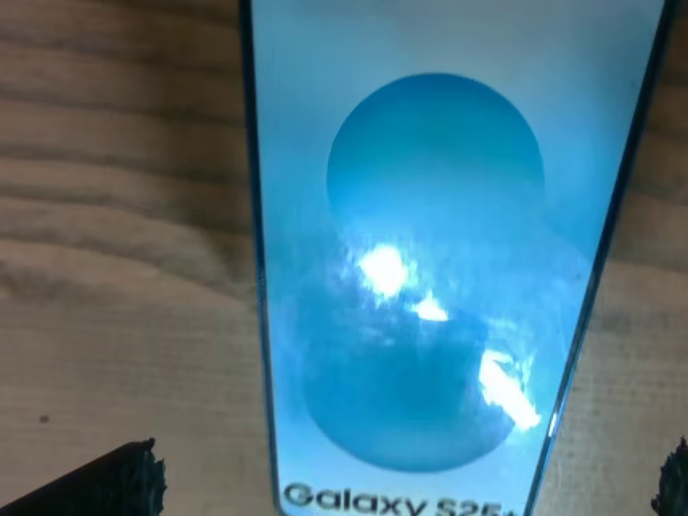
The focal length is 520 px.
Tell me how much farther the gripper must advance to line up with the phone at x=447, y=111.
The phone at x=447, y=111 lies ahead of the gripper tips, along the gripper axis, by 29 mm.
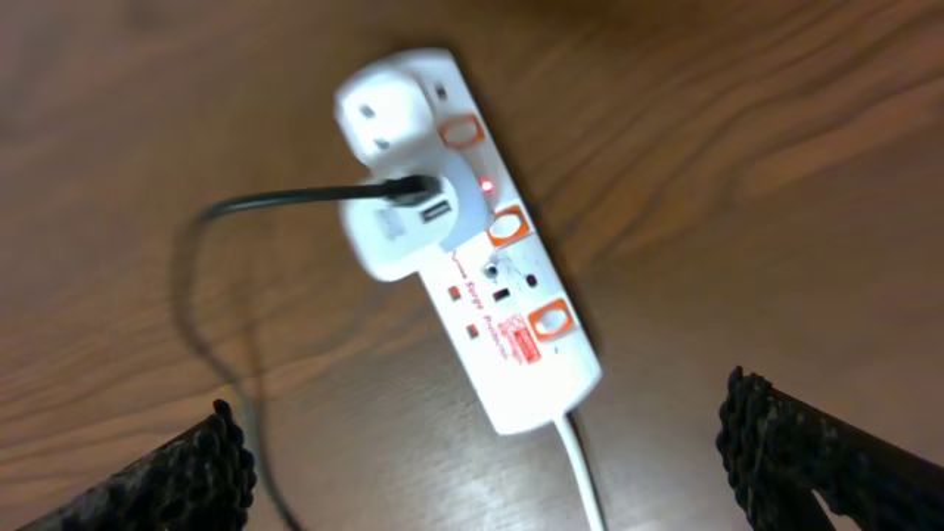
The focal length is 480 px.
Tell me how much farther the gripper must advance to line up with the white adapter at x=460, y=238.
The white adapter at x=460, y=238 lies ahead of the gripper tips, along the gripper axis, by 140 mm.
